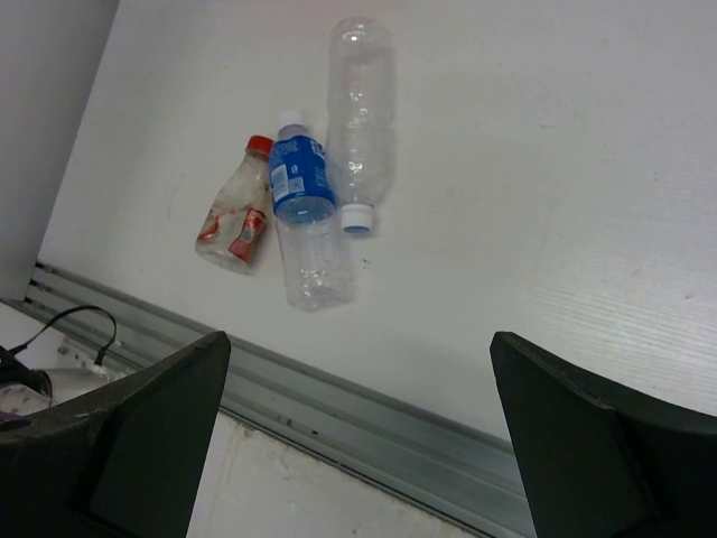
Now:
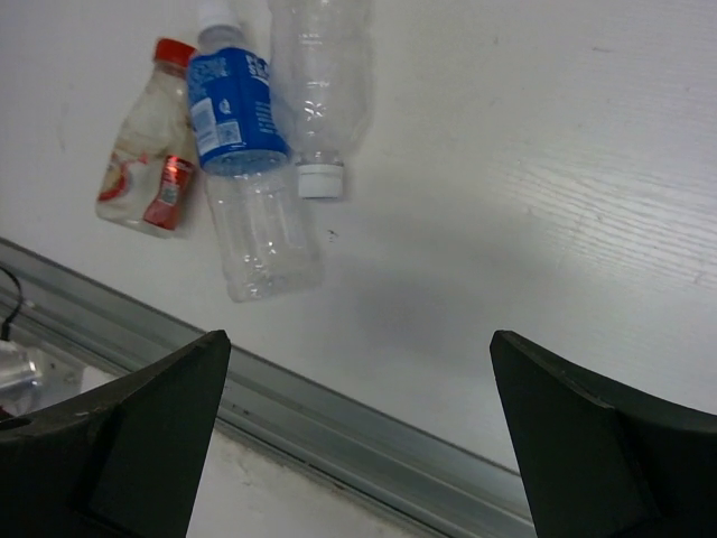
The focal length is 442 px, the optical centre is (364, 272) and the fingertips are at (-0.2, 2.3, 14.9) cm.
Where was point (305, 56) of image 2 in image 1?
[349, 134]
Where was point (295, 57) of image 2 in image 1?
[343, 136]
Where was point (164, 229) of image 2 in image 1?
[242, 260]
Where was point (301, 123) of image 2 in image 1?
[345, 177]
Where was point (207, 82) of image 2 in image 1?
[284, 155]
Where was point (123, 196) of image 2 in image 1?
[215, 236]
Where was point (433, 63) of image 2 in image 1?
[436, 142]
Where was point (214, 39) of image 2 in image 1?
[289, 132]
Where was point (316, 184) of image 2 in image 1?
[354, 217]
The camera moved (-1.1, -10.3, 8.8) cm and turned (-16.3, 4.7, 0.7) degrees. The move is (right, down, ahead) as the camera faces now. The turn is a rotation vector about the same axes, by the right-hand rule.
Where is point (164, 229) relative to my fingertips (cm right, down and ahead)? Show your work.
Match in image 1: (242, 260)
Lens distortion: small
Without the rotation = (242, 260) rotated by (16.3, -4.7, -0.7) degrees = (193, 129)
Shift in y = 129 - 229 = -100 px
Pixels from centre = 129 - 272 = -143 px
Depth = (focal length * move down - pixels from centre * move ahead) / shift = (442 * (-10.3) - (-143) * 8.8) / (-100) = (-4552.6 - (-1258.4)) / (-100) = -3294.2 / (-100) = 32.9 cm
Right of the camera = (x - centre x) * depth / focal length = (164 - 364) * 32.9 / 442 = -14.9 cm
Down from the camera = (y - centre y) * depth / focal length = (229 - 272) * 32.9 / 442 = -3.2 cm
Offset = (right, down, depth) - fingertips = (-14.9, -3.2, 32.9) - (-0.2, 2.3, 14.9) = (-14.7, -5.5, 18.0) cm
Between the fingers? no
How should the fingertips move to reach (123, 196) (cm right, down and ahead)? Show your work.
Match in image 1: (215, 236)
Lens distortion: small
Without the rotation = (215, 236) rotated by (16.3, -4.7, -0.7) degrees = (160, 101)
Shift in y = 101 - 196 = -95 px
Pixels from centre = 101 - 272 = -171 px
Depth = (focal length * move down - pixels from centre * move ahead) / shift = (442 * (-10.3) - (-171) * 8.8) / (-95) = (-4552.6 - (-1504.8)) / (-95) = -3047.8 / (-95) = 32.1 cm
Right of the camera = (x - centre x) * depth / focal length = (123 - 364) * 32.1 / 442 = -17.5 cm
Down from the camera = (y - centre y) * depth / focal length = (196 - 272) * 32.1 / 442 = -5.5 cm
Offset = (right, down, depth) - fingertips = (-17.5, -5.5, 32.1) - (-0.2, 2.3, 14.9) = (-17.3, -7.8, 17.2) cm
Between the fingers? no
